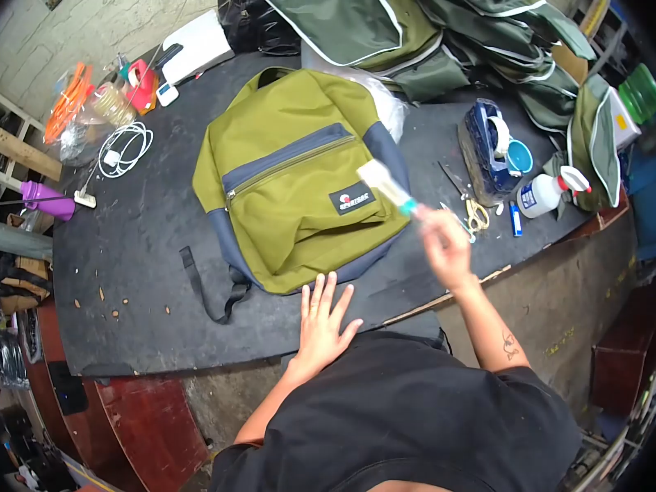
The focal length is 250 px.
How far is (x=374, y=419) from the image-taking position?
0.191 meters

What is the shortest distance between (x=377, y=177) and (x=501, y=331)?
295 millimetres

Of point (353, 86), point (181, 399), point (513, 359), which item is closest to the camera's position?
point (513, 359)

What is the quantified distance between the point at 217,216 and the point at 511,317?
5.356 feet

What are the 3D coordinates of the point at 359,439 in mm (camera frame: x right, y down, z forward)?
(30, 169, 172)

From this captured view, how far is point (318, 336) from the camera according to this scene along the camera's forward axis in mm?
386

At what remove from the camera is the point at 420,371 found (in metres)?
0.233

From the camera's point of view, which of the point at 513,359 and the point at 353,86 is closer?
the point at 513,359

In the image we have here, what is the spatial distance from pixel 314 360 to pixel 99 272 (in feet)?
1.985

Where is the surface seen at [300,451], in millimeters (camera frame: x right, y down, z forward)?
(-22, 190, 175)

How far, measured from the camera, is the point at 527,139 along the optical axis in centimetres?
48.1

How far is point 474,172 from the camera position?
0.459 metres

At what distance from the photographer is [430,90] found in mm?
454

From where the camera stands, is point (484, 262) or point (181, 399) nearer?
point (484, 262)

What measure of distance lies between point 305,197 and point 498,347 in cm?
37.8

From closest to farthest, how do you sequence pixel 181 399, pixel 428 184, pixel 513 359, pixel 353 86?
pixel 513 359
pixel 353 86
pixel 428 184
pixel 181 399

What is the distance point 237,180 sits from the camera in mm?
367

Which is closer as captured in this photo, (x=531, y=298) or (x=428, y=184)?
(x=428, y=184)

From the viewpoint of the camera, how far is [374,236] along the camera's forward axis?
1.366 ft

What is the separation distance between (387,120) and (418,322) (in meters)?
0.425

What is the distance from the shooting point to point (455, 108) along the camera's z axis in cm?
51.0

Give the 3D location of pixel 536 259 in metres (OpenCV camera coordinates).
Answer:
(1.245, 0.082, 1.117)

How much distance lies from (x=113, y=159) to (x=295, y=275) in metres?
0.674
